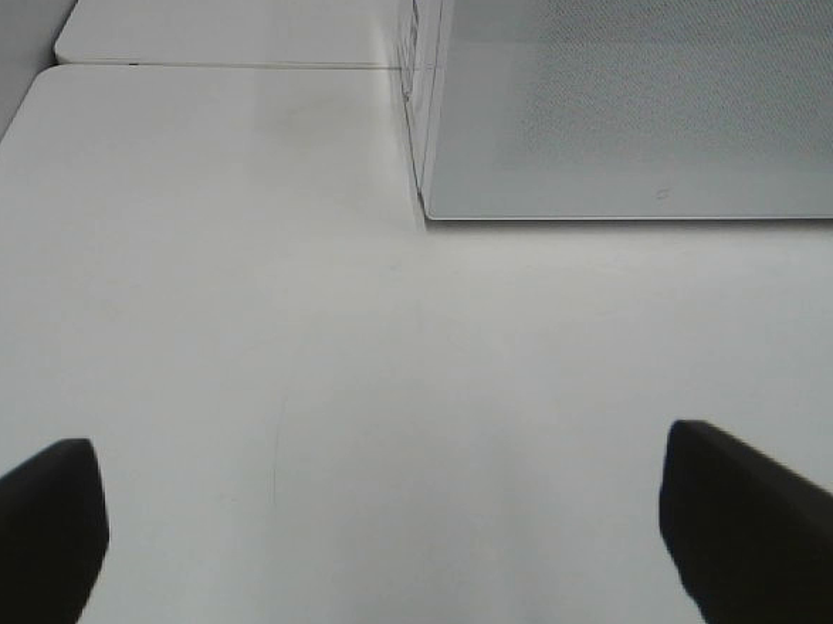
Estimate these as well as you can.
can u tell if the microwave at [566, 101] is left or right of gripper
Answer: right
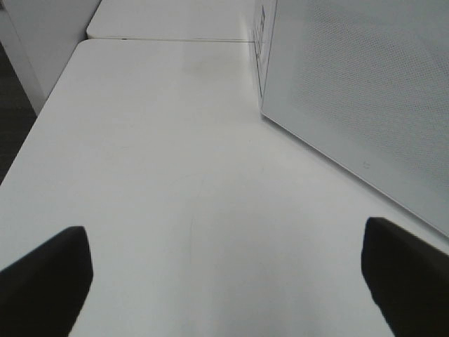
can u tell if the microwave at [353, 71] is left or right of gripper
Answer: right
